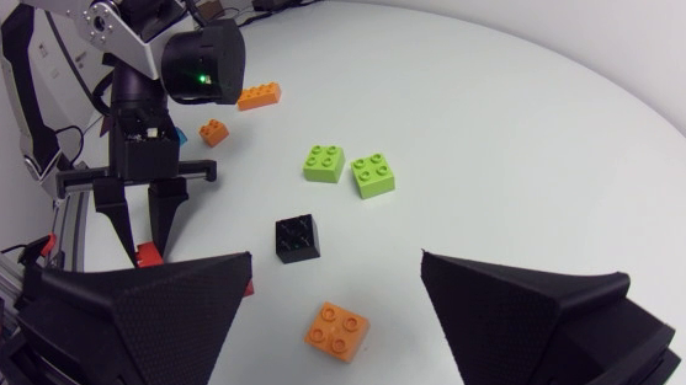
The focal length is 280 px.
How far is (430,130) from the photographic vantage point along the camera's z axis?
0.960 ft

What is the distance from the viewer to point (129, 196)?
1.082 ft

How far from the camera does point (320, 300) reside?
19.8cm

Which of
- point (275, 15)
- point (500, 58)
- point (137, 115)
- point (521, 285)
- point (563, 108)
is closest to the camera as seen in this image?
point (521, 285)

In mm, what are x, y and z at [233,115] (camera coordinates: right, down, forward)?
(-170, -120, 400)

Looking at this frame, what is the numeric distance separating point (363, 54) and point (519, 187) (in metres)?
0.353

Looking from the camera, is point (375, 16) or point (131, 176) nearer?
point (131, 176)

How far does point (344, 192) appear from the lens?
0.852 feet

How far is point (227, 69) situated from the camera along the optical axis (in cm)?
18.1

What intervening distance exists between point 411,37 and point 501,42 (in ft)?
0.603

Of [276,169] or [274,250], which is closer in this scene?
[274,250]

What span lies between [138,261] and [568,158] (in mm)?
451

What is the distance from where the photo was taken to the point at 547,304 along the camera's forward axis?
0.044 metres

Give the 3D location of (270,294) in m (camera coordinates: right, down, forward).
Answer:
(-0.057, 0.081, 0.207)

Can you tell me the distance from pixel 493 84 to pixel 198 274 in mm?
408

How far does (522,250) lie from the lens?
187mm

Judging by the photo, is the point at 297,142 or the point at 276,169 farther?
the point at 297,142

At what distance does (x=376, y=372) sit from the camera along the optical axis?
0.515ft

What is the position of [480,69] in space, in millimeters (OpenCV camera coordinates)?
(213, -189, 365)

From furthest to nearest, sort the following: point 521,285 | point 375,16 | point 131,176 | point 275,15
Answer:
1. point 275,15
2. point 375,16
3. point 131,176
4. point 521,285

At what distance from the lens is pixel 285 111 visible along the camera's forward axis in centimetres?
37.3

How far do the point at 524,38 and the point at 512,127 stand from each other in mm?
369

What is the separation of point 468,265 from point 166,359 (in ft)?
0.298
